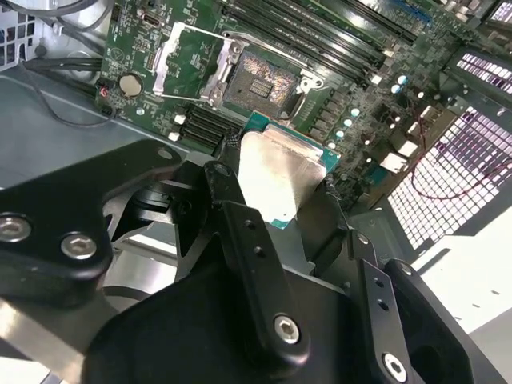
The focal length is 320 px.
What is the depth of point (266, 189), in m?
0.151
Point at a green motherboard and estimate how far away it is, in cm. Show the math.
Location: (344, 72)
Endpoints: (100, 104), (432, 104)
Size in the image = 432 - 100 = 332 px
True size ≈ 32.3 cm
Depth = focal length · true size / size in the image = 320 · 32.3 / 332 = 31.1 cm
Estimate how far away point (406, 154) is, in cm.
30.8
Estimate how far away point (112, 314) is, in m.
0.061
